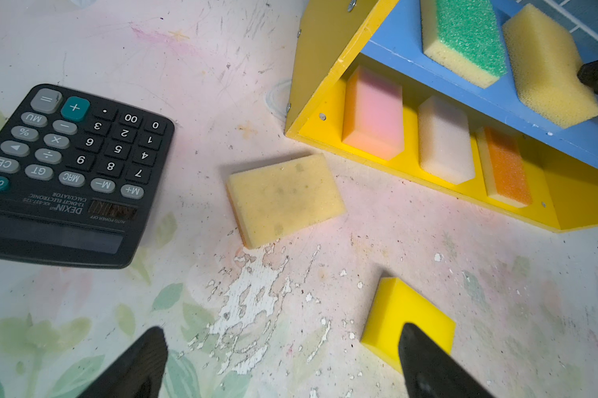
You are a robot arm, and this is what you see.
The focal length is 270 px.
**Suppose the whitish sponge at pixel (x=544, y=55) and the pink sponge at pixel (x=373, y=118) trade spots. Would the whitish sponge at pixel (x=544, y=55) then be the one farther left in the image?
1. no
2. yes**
2

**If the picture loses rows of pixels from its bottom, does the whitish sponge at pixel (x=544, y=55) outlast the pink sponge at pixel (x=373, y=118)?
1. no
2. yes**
2

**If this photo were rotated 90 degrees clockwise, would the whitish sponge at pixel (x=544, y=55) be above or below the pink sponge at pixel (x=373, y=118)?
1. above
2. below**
2

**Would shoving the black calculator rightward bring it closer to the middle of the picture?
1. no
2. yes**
2

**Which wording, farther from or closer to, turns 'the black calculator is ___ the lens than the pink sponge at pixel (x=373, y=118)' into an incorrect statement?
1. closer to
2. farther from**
2

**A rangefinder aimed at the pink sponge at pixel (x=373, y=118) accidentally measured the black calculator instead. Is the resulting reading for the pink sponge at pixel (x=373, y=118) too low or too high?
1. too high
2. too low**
2

